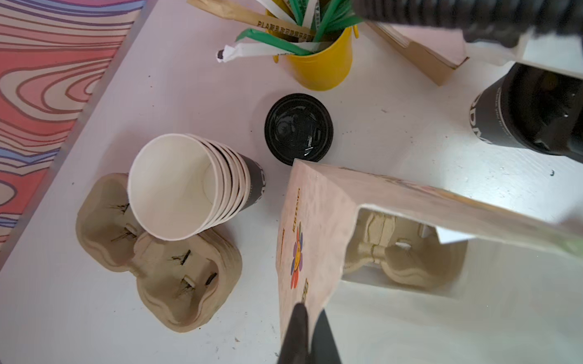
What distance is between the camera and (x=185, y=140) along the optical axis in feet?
0.851

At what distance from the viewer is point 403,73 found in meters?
0.372

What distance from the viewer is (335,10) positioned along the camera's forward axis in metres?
0.264

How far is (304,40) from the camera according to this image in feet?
1.024

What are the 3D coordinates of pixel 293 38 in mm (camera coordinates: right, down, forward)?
(3, -157, 312)

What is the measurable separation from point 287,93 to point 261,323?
12.61 inches

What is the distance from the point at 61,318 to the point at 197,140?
46.1 centimetres

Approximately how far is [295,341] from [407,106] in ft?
1.187

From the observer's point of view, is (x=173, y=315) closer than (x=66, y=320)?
Yes

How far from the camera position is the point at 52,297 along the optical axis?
0.502 meters

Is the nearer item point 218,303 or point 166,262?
point 218,303

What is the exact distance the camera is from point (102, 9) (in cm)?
44.3

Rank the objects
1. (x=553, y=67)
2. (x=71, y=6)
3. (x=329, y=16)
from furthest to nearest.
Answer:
(x=71, y=6) > (x=329, y=16) > (x=553, y=67)

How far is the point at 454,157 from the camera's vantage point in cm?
35.7

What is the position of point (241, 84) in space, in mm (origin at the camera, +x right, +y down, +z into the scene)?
(-76, -143, 427)

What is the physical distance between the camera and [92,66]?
48.2 cm

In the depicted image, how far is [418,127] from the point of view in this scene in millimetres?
367

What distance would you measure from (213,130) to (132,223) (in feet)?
0.551

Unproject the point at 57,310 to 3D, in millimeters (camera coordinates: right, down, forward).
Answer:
(-393, 201, 500)

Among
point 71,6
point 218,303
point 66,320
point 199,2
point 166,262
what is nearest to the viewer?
point 199,2

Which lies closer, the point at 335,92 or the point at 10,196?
the point at 335,92

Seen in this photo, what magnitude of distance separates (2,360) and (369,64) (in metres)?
0.772

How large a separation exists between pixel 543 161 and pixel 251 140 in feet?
1.283
